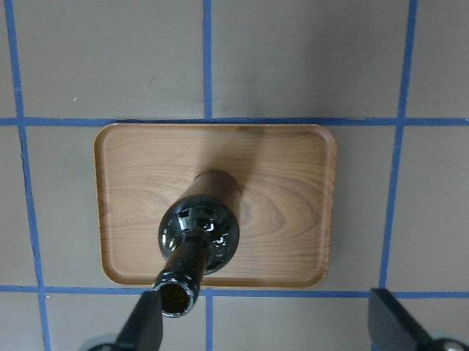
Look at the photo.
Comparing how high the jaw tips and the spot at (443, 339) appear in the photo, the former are higher.
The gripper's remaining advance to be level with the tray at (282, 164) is 0.289 m.
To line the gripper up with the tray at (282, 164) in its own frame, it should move 0.045 m right and 0.041 m up.
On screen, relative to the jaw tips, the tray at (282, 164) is higher.
